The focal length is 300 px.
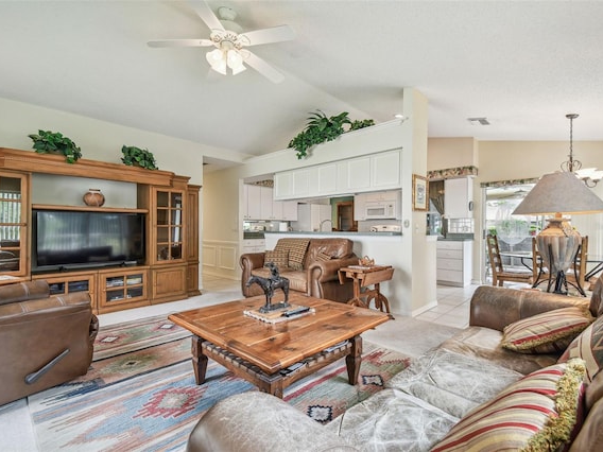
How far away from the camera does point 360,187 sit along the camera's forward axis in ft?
14.4

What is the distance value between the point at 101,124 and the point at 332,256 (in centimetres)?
397

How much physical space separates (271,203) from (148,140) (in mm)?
3173

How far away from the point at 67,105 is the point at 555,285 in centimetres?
570

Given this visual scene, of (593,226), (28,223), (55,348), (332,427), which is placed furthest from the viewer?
(593,226)

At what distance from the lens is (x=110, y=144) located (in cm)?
449

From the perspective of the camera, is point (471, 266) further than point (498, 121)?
Yes

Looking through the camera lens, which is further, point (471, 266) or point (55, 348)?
point (471, 266)

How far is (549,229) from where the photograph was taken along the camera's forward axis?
2.04 m

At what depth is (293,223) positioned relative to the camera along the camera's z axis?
822cm

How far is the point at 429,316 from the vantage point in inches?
152

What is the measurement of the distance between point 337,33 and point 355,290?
2725 millimetres

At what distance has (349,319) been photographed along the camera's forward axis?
79.7 inches

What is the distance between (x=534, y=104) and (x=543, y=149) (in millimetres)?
2336

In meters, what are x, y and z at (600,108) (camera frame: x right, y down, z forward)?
(3.63, -1.43, 3.74)

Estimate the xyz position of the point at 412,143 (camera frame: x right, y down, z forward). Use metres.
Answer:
(1.41, -1.05, 3.84)

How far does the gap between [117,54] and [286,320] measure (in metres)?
3.63

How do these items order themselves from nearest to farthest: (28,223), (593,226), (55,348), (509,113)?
1. (55,348)
2. (28,223)
3. (509,113)
4. (593,226)

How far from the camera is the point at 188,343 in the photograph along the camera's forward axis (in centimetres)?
279

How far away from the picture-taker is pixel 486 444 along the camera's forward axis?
1.93 ft

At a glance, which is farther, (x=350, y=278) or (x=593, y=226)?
(x=593, y=226)

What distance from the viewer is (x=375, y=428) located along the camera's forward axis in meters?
0.99

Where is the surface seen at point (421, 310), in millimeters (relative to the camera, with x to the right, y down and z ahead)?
(1605, 1129, 4036)
